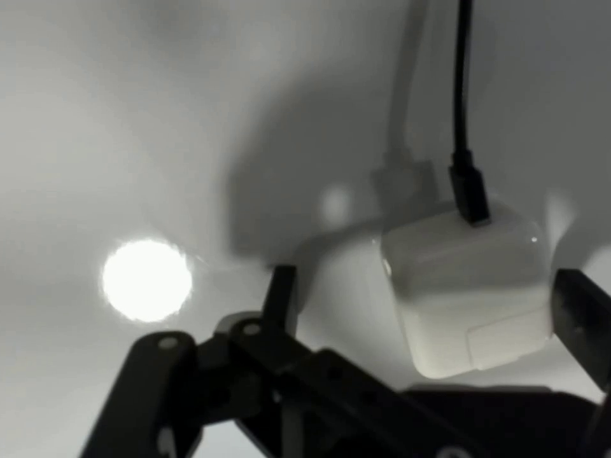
1. What is the depth separation between the surface at [41, 166] and the surface at [401, 343], the farther of the two?
roughly 3.1 centimetres
2. Quick one: the surface at [44, 434] nearer the lens than the surface at [337, 47]?
no
3. Please tell me the depth of the surface at [369, 100] as seen from the camera.
roughly 13.8 centimetres
4. What's the depth of the surface at [608, 130] in this frame?
roughly 14.3 centimetres
